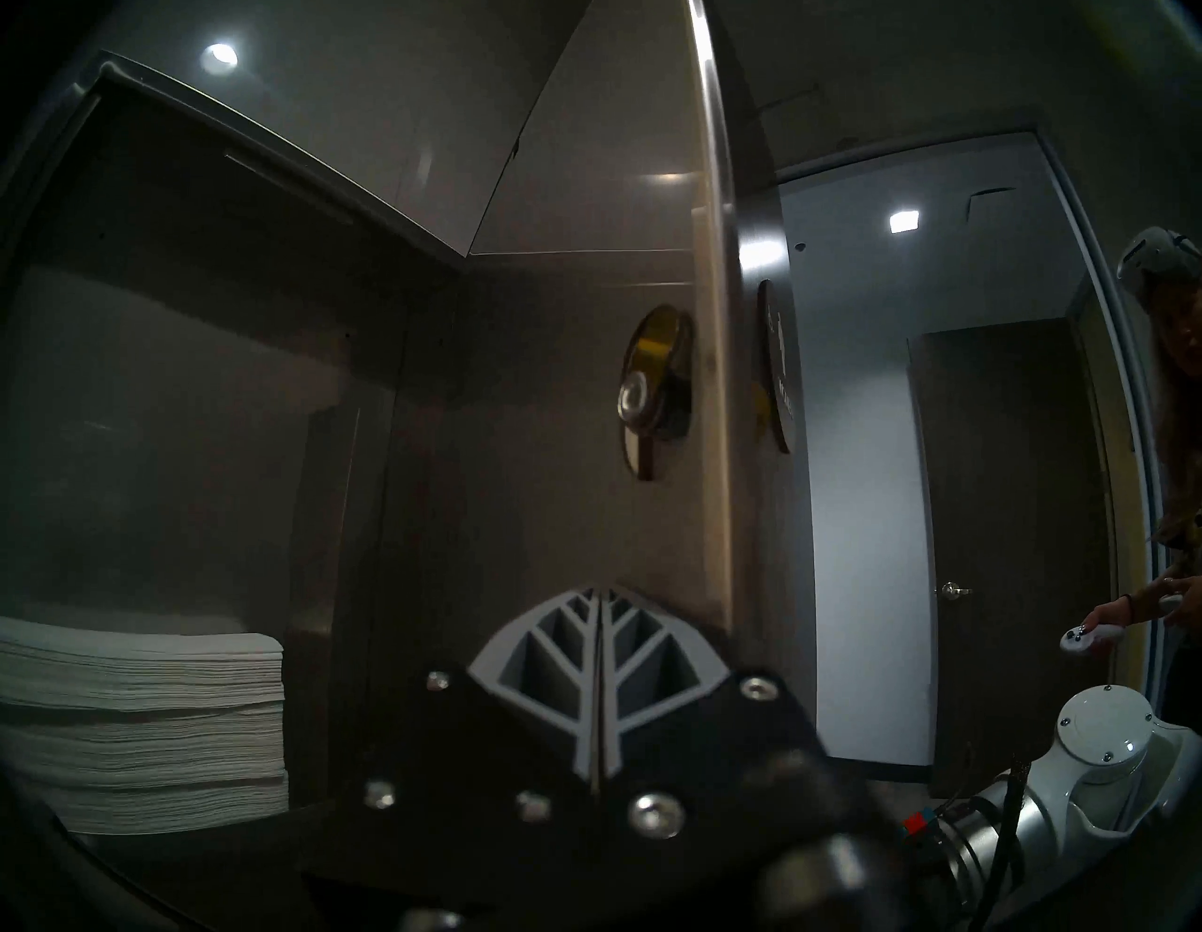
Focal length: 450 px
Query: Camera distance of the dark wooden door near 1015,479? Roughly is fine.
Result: 2087 mm
